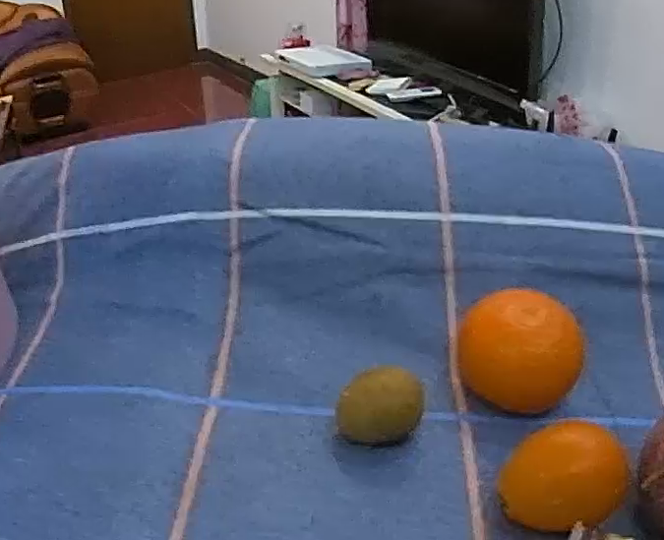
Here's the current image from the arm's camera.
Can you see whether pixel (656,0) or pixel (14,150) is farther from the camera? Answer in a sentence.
Pixel (14,150), it's more distant.
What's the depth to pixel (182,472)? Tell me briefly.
0.18m.
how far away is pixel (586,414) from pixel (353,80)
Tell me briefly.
roughly 1.81m
